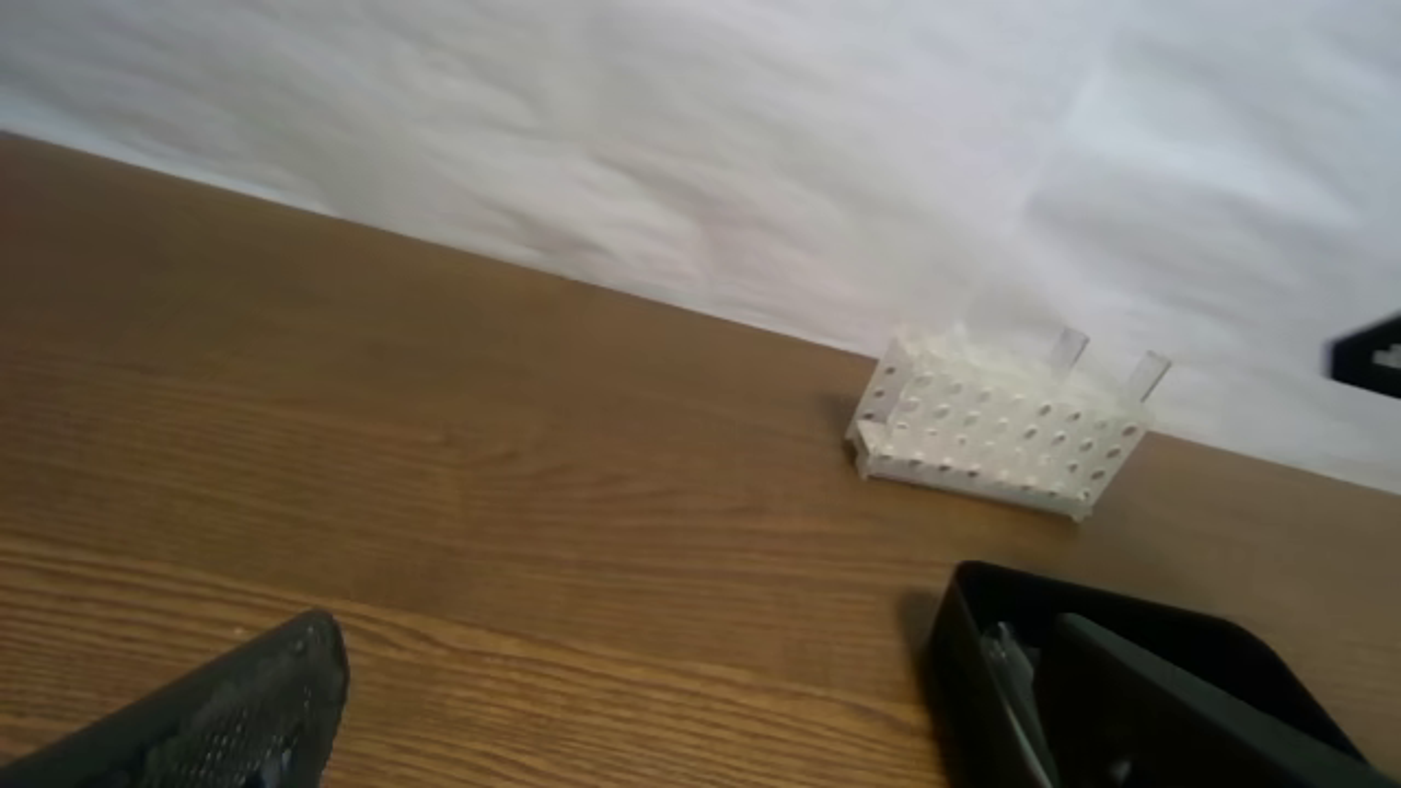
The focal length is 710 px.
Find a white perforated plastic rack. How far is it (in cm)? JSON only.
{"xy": [986, 423], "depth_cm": 46.9}
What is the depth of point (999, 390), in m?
0.46
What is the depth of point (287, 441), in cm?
36.2
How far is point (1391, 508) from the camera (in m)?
0.70
